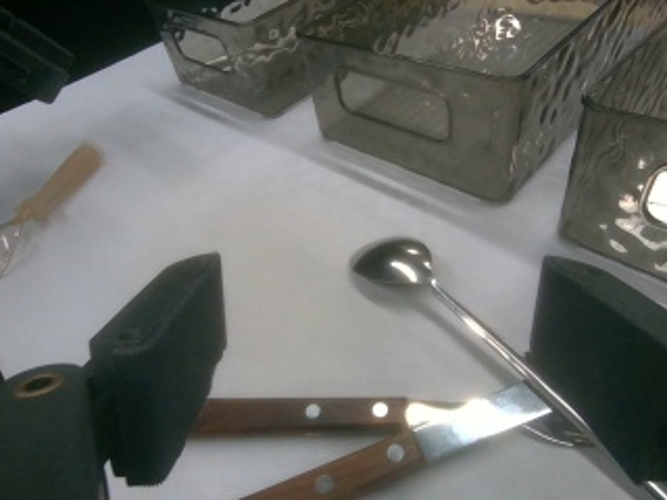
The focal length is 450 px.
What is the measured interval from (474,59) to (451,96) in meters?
0.184

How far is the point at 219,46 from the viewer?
353 millimetres

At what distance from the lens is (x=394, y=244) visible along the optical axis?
23.6cm

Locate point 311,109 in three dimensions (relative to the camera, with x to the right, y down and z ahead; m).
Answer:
(-0.018, -0.114, 0.368)

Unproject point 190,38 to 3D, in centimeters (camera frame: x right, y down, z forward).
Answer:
(-11.9, -17.7, 37.8)

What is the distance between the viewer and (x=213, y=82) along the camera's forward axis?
39.7cm

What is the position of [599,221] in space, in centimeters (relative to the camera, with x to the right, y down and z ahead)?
(12.3, -1.3, 20.7)

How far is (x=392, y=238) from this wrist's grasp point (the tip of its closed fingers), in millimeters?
135

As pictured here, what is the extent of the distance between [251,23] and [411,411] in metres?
0.279

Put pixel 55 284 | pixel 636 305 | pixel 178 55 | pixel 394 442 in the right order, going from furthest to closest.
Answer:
1. pixel 178 55
2. pixel 55 284
3. pixel 394 442
4. pixel 636 305

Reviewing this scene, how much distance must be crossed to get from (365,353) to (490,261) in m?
0.081

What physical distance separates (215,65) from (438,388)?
0.317 meters

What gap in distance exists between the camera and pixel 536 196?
256mm

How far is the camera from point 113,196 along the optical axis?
330 millimetres

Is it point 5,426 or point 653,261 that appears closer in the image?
point 5,426

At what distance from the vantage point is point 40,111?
0.457 metres

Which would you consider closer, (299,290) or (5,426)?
(5,426)

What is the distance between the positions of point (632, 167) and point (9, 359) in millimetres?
311

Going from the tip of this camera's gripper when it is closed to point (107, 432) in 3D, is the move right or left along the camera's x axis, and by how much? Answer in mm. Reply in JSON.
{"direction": "left", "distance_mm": 42}

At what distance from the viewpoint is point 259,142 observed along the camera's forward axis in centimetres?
34.7

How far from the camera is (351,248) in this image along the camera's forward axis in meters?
0.253

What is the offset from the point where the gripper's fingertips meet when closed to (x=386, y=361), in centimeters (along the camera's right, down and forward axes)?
(1.4, 4.3, 8.9)

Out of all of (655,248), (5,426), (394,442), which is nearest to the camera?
(5,426)

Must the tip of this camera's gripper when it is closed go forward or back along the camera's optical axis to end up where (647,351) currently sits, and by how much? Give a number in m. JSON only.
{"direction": "back", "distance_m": 0.042}

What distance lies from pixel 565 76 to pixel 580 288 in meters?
0.198

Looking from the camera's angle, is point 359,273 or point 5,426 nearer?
point 5,426

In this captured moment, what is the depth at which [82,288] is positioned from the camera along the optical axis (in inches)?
10.54
